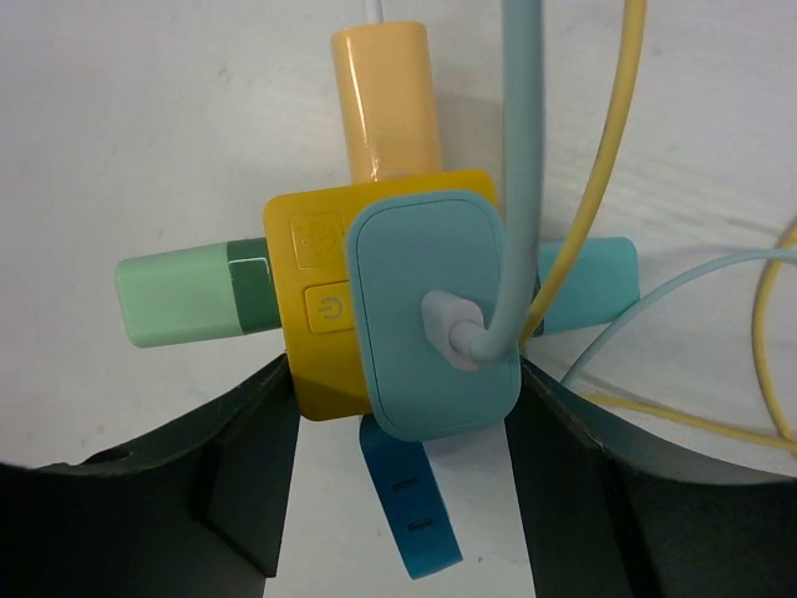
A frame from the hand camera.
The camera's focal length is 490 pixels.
To check whether a tray fits between them, you run a ruler from the mint-green plug near (x=186, y=299) toward the pale orange plug near (x=386, y=106). Which way in the picture does it point, left or right?
Answer: right
Sweeping the mint-green plug near (x=186, y=299) away from the pale orange plug near (x=386, y=106) means moving it which way in the image, left or right?
Answer: left
